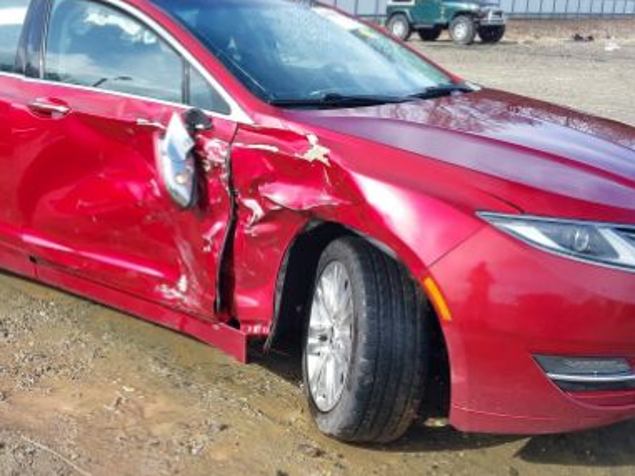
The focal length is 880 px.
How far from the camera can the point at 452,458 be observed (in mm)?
3109

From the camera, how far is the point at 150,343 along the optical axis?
3.93 meters

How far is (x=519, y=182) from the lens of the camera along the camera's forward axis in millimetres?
2755

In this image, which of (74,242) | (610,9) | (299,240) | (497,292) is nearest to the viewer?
(497,292)

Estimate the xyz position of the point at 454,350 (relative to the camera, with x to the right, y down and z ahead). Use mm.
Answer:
(422, 348, 2733)

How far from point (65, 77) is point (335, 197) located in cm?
149

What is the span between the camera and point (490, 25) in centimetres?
3055

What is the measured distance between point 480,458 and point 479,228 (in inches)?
37.1

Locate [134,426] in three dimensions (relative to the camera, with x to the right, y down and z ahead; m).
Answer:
(-0.67, 0.69, 3.18)

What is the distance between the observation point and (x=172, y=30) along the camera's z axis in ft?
11.3

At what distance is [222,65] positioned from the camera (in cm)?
331

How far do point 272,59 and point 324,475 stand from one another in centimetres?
164

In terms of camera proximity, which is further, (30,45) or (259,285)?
(30,45)

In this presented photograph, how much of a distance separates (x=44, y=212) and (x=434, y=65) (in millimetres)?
2022

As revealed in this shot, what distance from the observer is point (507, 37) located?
122 feet

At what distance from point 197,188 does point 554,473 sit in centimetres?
161

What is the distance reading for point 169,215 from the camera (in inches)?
132

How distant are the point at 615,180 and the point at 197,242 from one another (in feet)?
4.88

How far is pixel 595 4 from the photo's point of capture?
5136 centimetres

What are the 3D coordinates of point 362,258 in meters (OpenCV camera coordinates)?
(0.15, 0.07, 2.93)

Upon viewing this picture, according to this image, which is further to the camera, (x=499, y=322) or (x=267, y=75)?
(x=267, y=75)

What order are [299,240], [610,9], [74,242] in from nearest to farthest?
[299,240] < [74,242] < [610,9]
